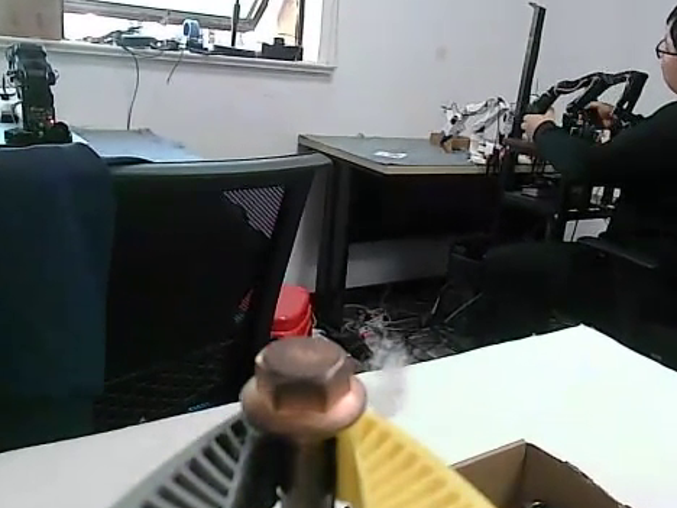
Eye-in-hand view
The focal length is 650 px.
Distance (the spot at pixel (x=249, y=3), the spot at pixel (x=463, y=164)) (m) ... 1.0
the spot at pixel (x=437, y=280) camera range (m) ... 2.9
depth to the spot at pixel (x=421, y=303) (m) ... 2.9
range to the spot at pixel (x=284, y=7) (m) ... 2.6
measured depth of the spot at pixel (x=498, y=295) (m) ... 2.2
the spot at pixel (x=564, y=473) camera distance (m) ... 0.4
